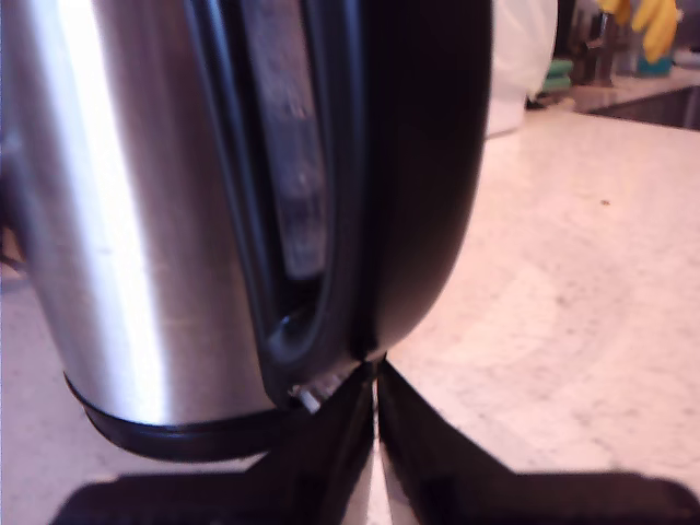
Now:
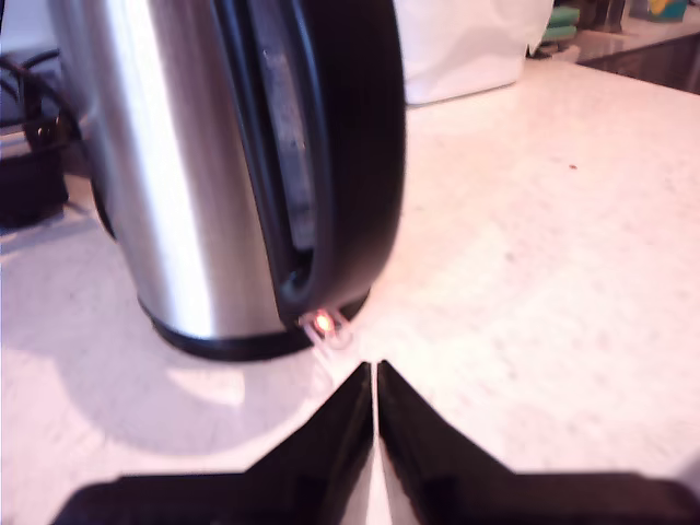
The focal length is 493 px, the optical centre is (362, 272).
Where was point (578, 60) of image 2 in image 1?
[576, 110]
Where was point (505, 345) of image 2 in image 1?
[591, 418]
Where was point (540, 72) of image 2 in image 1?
[540, 121]
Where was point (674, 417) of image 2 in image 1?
out of view
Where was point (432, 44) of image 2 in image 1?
hidden
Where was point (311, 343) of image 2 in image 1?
hidden
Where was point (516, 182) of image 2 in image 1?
[545, 219]
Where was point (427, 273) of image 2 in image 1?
[459, 325]
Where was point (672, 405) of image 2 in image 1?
out of view
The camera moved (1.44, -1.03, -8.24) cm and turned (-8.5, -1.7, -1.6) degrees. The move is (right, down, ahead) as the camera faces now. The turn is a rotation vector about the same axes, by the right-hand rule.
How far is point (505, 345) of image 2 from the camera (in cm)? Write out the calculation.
Match in image 1: (591, 418)
Lens distortion: small
With the camera's turn undone = (591, 418) rotated by (8.5, 1.7, 1.6) degrees = (598, 349)
Parallax in x = 598 - 505 = 93 px
Pixels from centre = 598 - 362 = 236 px
Depth = (focal length · move right - pixels from centre · move ahead) / parallax = (493 · 1.44 - 236 · (-8.24)) / 93 = (709.92 - (-1944.64)) / 93 = 2654.56 / 93 = 28.5 cm
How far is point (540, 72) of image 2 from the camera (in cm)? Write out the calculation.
Match in image 1: (540, 121)
Lens distortion: small
With the camera's turn undone = (540, 121) rotated by (8.5, 1.7, 1.6) degrees = (573, 40)
Parallax in x = 573 - 540 = 33 px
Pixels from centre = 573 - 362 = 211 px
Depth = (focal length · move right - pixels from centre · move ahead) / parallax = (493 · 1.44 - 211 · (-8.24)) / 33 = (709.92 - (-1738.64)) / 33 = 2448.56 / 33 = 74.2 cm
